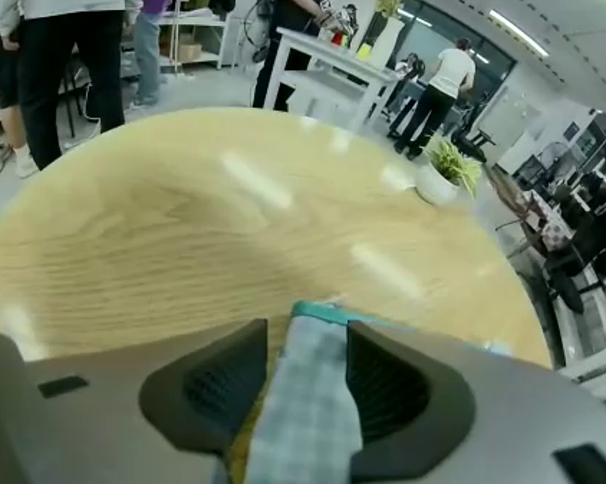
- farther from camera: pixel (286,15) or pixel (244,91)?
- pixel (244,91)
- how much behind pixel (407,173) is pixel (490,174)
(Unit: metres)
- 3.36m
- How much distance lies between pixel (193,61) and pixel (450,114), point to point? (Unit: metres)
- 3.04m
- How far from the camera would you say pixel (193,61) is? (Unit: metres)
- 1.79m
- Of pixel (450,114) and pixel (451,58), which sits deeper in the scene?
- pixel (450,114)
